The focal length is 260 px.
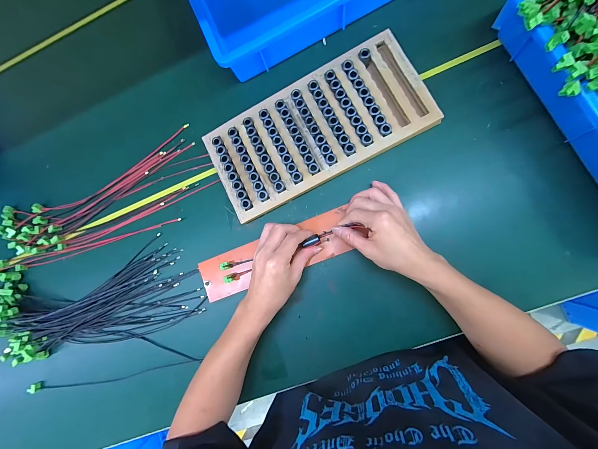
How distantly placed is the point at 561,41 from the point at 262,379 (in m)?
0.61

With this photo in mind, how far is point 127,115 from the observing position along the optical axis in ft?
1.64

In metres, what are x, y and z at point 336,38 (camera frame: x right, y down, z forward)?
(0.067, -0.328, 0.451)

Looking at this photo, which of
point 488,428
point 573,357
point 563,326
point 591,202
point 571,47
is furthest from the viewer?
point 563,326

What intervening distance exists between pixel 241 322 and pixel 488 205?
1.375 ft

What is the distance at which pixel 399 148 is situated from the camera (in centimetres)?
41.9

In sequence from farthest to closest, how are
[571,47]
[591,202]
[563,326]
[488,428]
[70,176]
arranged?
[563,326] > [70,176] > [591,202] > [571,47] > [488,428]

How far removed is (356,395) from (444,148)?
384mm

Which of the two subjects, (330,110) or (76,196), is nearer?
(330,110)

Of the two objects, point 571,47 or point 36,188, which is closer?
point 571,47

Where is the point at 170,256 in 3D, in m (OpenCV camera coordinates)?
(-0.235, 0.058, 0.468)

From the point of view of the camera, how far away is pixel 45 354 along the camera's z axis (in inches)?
18.64

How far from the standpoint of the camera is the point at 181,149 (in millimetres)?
485

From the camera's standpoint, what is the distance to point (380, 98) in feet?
1.32

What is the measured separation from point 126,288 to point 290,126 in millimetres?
415

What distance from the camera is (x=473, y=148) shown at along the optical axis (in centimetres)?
40.1

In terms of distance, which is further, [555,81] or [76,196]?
[76,196]

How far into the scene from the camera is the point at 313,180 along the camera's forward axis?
41.9 centimetres

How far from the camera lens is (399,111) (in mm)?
407

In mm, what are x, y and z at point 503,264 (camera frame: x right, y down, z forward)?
(314, 62, 393)

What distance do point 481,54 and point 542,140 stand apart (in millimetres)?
163

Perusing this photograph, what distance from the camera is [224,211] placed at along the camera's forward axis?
18.04 inches

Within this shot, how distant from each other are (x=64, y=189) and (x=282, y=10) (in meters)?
0.56
